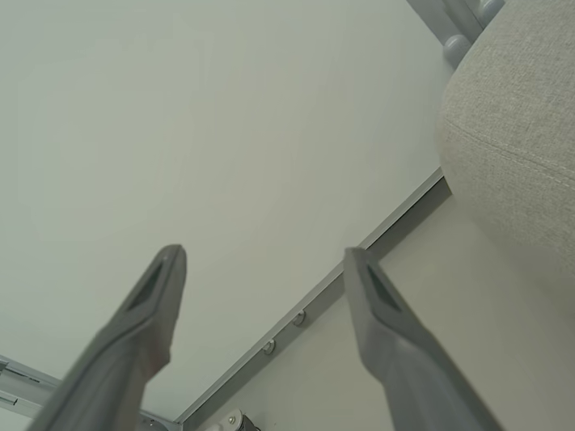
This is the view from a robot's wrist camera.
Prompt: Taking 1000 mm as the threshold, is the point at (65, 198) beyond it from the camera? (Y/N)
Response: N

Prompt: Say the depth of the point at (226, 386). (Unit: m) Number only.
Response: 0.969

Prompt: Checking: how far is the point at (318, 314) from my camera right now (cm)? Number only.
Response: 86.9

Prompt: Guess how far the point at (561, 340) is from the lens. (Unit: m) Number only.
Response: 0.498

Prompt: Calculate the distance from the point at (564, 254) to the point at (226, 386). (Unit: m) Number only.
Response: 0.873

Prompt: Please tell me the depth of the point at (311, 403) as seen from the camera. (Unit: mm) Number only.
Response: 738

